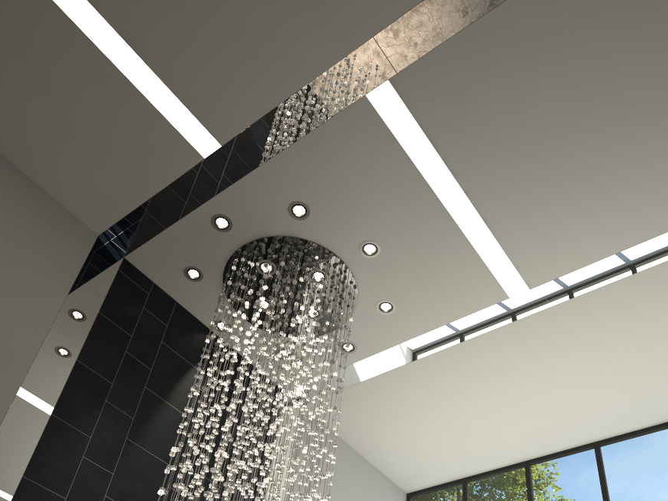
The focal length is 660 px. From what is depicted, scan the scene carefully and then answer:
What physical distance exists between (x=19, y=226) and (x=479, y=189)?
3740mm

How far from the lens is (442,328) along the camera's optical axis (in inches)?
256

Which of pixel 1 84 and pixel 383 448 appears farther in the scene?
pixel 383 448

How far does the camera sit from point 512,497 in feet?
24.8

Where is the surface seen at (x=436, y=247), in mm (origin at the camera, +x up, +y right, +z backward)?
(22, 900, -5872)

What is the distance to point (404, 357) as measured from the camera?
682cm

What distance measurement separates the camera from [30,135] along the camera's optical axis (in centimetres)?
562

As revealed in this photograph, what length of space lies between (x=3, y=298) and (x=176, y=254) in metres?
1.60

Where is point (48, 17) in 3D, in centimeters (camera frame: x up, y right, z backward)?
(156, -196, -501)

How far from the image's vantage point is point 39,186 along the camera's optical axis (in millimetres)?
5937

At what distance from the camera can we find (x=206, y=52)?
198 inches

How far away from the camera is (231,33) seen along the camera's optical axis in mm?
4934

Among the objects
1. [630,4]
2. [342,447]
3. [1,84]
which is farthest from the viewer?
[342,447]

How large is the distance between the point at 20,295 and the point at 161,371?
1394mm

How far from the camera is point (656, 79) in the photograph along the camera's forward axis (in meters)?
4.79

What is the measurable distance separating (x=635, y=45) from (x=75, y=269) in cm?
461

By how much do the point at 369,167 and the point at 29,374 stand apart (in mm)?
3082

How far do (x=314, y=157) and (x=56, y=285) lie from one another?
7.81 feet

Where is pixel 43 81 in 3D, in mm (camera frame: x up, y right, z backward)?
(1222, -2165, -5314)

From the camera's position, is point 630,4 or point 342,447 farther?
point 342,447

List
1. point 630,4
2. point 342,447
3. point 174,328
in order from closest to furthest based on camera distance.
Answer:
point 630,4 → point 174,328 → point 342,447

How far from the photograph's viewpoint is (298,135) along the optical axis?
535 cm

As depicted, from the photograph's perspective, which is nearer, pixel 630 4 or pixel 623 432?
pixel 630 4
